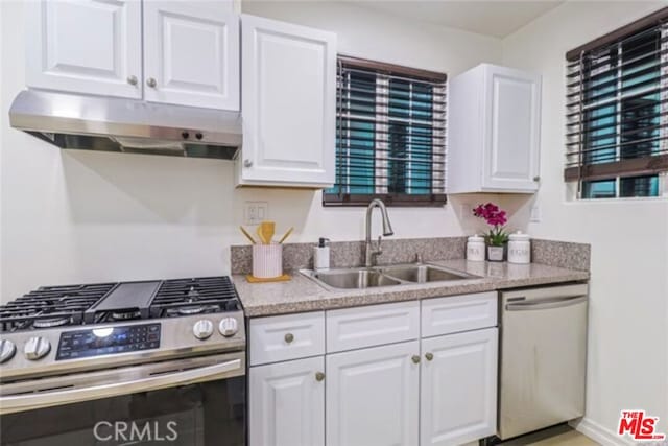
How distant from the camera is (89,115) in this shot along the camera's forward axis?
1.23 meters

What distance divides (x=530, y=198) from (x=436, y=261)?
75cm

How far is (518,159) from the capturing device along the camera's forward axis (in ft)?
7.15

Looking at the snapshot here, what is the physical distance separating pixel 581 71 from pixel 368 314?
187 cm

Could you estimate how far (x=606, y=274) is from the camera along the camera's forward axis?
1856mm

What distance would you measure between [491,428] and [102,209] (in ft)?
7.08

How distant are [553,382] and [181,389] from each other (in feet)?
5.99

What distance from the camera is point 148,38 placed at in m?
1.39

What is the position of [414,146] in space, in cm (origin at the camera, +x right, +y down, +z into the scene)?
(54, -50, 232)

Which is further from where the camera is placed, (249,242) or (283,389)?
(249,242)

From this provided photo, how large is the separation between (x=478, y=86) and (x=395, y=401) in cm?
181

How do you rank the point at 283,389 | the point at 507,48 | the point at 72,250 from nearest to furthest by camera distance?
the point at 283,389, the point at 72,250, the point at 507,48

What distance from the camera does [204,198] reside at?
1.81 metres

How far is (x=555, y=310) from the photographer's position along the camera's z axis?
6.01ft

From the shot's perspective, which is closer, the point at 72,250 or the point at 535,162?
the point at 72,250

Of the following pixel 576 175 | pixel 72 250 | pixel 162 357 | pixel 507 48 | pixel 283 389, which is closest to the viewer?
pixel 162 357

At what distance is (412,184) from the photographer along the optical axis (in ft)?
7.63

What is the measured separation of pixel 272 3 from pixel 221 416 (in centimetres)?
199

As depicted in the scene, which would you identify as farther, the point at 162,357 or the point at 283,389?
the point at 283,389

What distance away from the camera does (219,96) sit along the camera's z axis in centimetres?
151

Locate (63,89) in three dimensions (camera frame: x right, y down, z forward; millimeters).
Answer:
(-997, -492, 1290)

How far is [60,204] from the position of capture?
158 cm

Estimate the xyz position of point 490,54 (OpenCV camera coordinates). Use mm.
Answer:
(1116, -1202, 2508)
